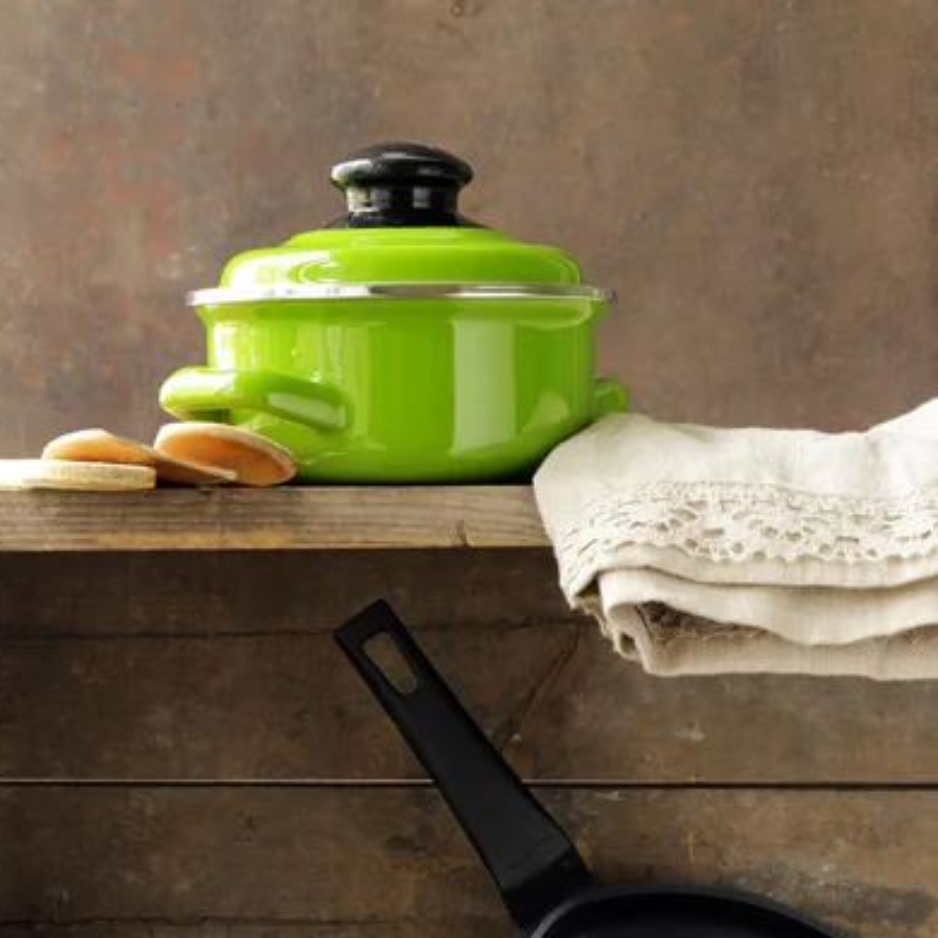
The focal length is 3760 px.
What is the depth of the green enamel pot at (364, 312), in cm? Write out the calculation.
Endpoints: (158, 394), (627, 394)
True size ≈ 18.7 cm
Size in pixels = 627 - 158 = 469 px
Distance = focal length × true size / size in pixels = 3760 × 18.7 / 469 = 149.9 cm
